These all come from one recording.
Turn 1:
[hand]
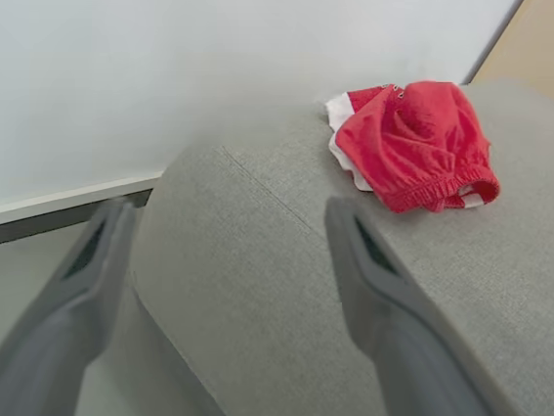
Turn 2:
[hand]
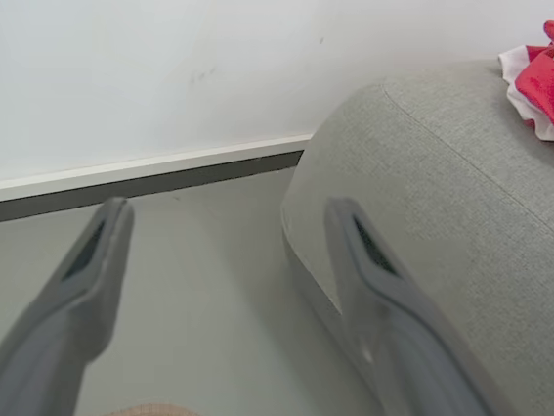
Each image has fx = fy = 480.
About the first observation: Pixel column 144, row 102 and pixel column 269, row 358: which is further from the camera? Pixel column 144, row 102 is the farther one.
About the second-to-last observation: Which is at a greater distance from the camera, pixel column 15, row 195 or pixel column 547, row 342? That's pixel column 15, row 195.
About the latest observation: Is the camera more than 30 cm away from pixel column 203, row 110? Yes
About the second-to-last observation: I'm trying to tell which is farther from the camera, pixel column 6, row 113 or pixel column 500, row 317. That would be pixel column 6, row 113.
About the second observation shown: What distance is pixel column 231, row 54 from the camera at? Close to 65.1 cm.
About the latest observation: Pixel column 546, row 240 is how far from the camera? About 38.9 cm from the camera.
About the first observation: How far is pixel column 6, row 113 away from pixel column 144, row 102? Best guess: 20.8 cm.
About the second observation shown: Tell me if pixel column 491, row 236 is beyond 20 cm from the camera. Yes
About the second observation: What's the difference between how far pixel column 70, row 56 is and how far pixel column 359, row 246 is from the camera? The gap is 42.7 cm.
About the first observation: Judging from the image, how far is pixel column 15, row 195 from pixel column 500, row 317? 59.6 cm or so.
